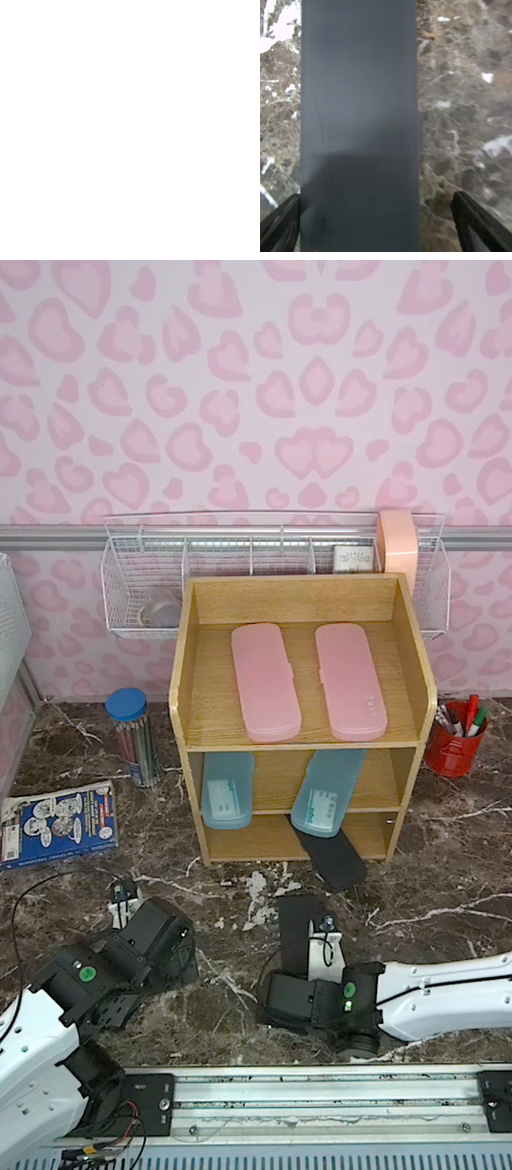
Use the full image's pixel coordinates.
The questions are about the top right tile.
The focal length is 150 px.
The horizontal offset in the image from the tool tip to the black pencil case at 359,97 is 1.2 cm left.
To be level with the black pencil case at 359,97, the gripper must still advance 3.8 cm.
